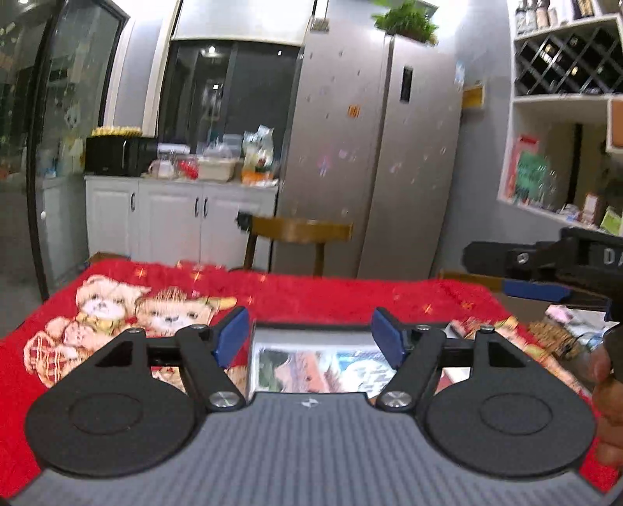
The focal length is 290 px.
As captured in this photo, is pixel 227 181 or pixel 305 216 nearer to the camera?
pixel 305 216

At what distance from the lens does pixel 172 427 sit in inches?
1.79

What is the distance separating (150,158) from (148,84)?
657 mm

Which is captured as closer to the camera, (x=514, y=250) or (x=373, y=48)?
(x=514, y=250)

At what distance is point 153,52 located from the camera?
1669mm

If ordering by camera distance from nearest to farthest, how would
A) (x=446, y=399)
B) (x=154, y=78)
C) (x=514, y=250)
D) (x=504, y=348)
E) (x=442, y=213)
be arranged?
(x=446, y=399), (x=504, y=348), (x=514, y=250), (x=442, y=213), (x=154, y=78)

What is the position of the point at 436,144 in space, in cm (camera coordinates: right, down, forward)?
(68.8, -55.0, 143.0)

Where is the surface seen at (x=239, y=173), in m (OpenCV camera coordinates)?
(-0.492, -0.482, 1.914)

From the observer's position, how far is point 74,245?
165.7cm

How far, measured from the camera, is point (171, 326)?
39.3 cm

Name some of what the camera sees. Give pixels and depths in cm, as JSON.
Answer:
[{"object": "silver fridge", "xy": [373, 155], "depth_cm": 141.1}, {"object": "wooden chair", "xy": [299, 234], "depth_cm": 114.2}, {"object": "red cloth", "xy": [319, 295], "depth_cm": 56.7}]

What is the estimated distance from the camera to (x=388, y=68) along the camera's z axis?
50.05 inches

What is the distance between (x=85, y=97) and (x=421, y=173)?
2.332 m

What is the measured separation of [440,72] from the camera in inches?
51.28

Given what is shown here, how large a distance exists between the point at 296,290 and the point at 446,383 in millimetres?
334

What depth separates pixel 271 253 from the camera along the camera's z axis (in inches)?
64.37

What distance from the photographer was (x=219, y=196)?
1720mm

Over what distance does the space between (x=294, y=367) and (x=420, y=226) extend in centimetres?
139.1
